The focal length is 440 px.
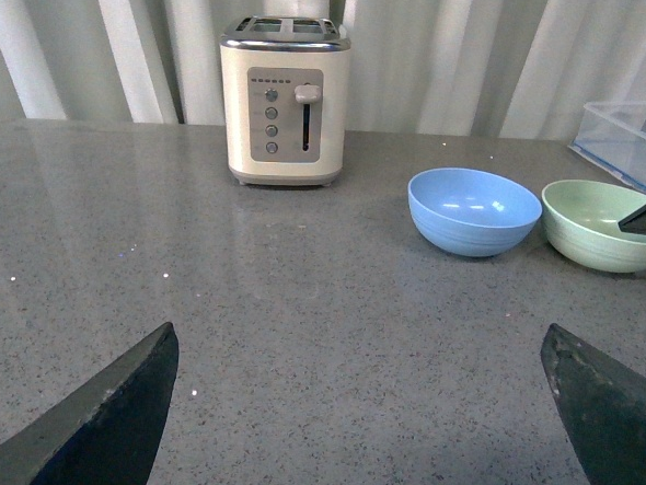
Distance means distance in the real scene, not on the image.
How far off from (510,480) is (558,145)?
2.243 feet

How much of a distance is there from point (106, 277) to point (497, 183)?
16.70 inches

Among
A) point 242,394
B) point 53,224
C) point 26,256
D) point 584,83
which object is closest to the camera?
point 242,394

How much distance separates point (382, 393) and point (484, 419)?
6.9 centimetres

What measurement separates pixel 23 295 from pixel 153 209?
0.577 feet

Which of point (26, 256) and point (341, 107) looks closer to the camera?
point (26, 256)

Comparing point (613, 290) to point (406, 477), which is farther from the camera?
point (613, 290)

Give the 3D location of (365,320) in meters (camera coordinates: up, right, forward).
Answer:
(-0.066, 0.036, 0.370)

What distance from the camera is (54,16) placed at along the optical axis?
2.285 ft

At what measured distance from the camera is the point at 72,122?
30.96 inches

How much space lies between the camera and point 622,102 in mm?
751

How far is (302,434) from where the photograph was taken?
0.907 ft

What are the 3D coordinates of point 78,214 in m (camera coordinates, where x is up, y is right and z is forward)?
(0.033, -0.284, 0.499)

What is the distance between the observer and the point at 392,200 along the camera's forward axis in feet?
1.837

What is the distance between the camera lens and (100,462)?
0.227ft

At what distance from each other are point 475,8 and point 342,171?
336mm

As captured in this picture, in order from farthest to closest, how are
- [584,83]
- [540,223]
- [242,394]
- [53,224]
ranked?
[584,83]
[540,223]
[53,224]
[242,394]

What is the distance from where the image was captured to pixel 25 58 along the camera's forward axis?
28.06 inches

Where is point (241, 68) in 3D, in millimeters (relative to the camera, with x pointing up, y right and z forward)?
(194, -91, 485)

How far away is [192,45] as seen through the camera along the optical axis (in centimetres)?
70.4

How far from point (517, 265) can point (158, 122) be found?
64.7 centimetres

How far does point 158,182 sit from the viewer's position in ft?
1.904

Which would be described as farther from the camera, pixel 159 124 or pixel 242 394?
pixel 159 124
